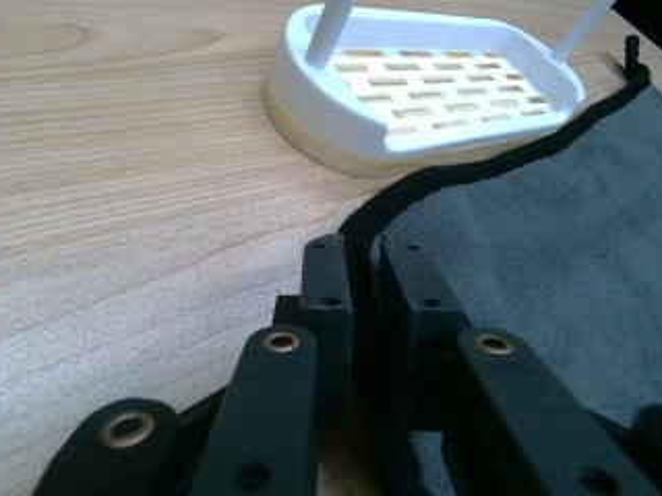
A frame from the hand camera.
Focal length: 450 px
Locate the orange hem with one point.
Not in view
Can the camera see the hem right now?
Yes
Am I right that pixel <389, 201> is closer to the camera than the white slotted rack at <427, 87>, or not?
Yes
